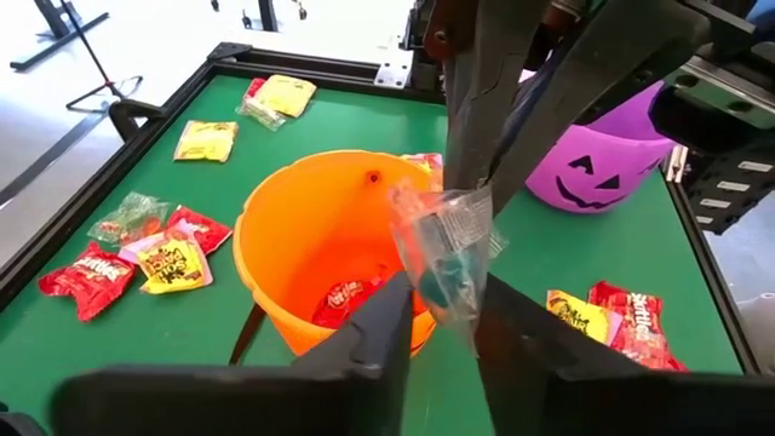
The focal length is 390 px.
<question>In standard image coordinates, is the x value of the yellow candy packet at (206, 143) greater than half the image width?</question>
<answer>no</answer>
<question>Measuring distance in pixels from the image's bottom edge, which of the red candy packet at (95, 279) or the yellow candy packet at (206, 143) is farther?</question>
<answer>the yellow candy packet</answer>
